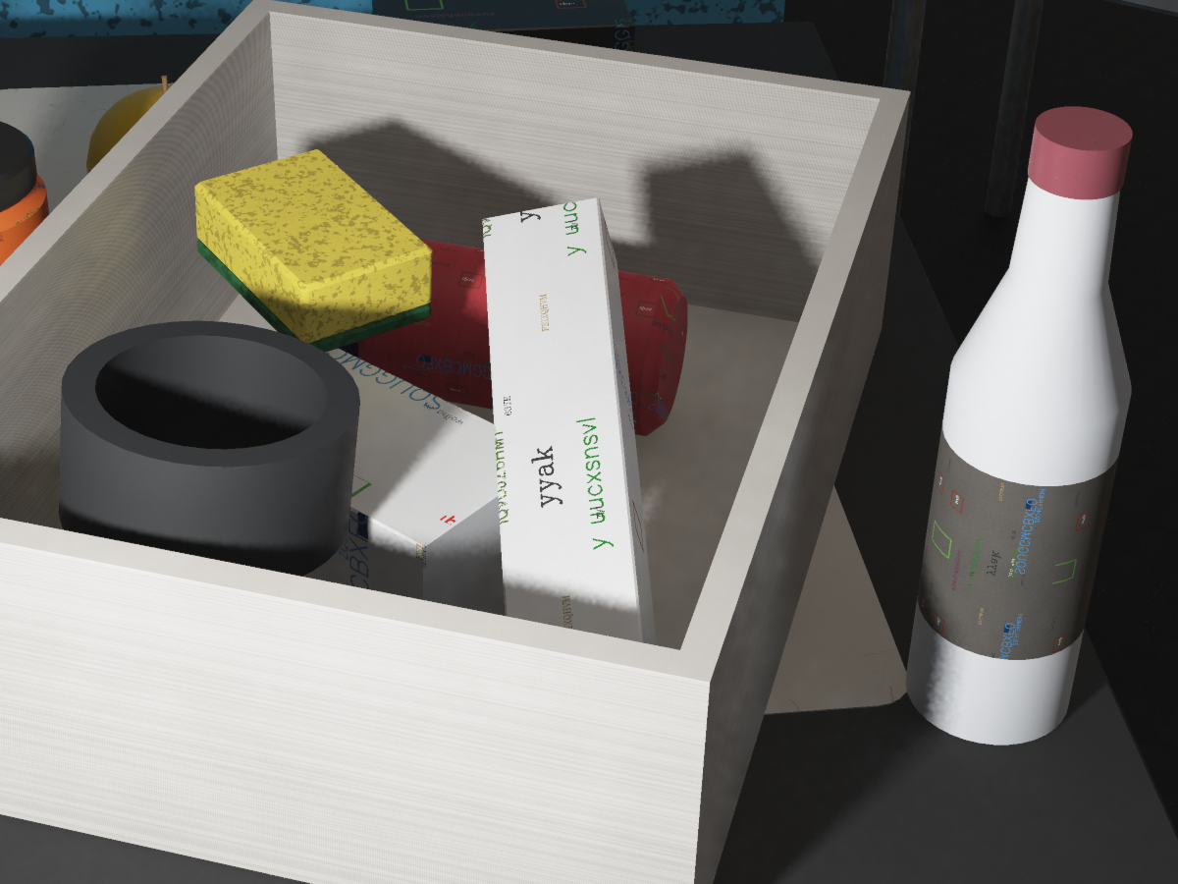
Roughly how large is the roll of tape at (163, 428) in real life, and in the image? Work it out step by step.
Actual size: about 9.6 cm
Endpoints: (61, 409), (354, 466)
Size in the image = sqrt((354 - 61)^2 + (466 - 409)^2) = 298 px
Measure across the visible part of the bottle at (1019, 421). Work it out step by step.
Actual size: about 5.9 cm
Endpoints: (944, 407), (1120, 442)
Size in the image = sqrt((1120 - 944)^2 + (442 - 407)^2) = 179 px
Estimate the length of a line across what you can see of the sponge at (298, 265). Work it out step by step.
Actual size: about 6.6 cm
Endpoints: (258, 312), (365, 190)
Size in the image = sqrt((365 - 258)^2 + (312 - 190)^2) = 162 px
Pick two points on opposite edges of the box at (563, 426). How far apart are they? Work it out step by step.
Actual size: about 4.9 cm
Endpoints: (495, 434), (632, 420)
Size in the image = sqrt((632 - 495)^2 + (434 - 420)^2) = 138 px
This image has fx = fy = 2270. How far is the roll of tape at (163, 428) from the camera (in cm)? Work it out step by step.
Depth = focal length * actual size / size in the image = 2270 * 9.6 / 298 = 73.1 cm
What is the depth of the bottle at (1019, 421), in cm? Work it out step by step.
Depth = focal length * actual size / size in the image = 2270 * 5.9 / 179 = 74.8 cm
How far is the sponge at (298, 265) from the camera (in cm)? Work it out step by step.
Depth = focal length * actual size / size in the image = 2270 * 6.6 / 162 = 92.5 cm
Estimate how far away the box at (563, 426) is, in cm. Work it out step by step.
Depth = focal length * actual size / size in the image = 2270 * 4.9 / 138 = 80.6 cm
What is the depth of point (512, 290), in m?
0.817
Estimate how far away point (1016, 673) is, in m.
0.795
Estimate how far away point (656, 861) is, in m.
0.702
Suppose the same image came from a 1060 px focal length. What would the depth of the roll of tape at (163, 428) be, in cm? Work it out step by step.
Depth = focal length * actual size / size in the image = 1060 * 9.6 / 298 = 34.1 cm
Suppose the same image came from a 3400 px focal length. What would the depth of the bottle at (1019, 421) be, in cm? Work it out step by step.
Depth = focal length * actual size / size in the image = 3400 * 5.9 / 179 = 112.1 cm
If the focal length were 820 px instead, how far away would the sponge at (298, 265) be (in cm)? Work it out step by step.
Depth = focal length * actual size / size in the image = 820 * 6.6 / 162 = 33.4 cm
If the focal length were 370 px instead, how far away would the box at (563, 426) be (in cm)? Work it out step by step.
Depth = focal length * actual size / size in the image = 370 * 4.9 / 138 = 13.1 cm
